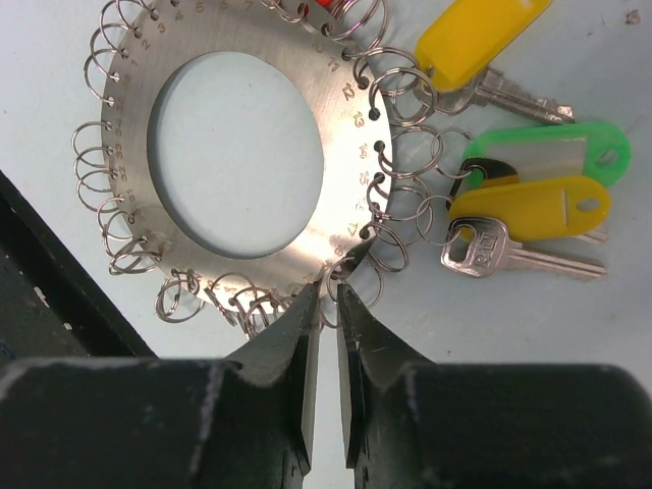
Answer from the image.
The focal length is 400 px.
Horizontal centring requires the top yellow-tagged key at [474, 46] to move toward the left.
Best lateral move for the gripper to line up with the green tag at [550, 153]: right.
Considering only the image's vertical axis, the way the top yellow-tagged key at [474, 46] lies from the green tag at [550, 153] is up.
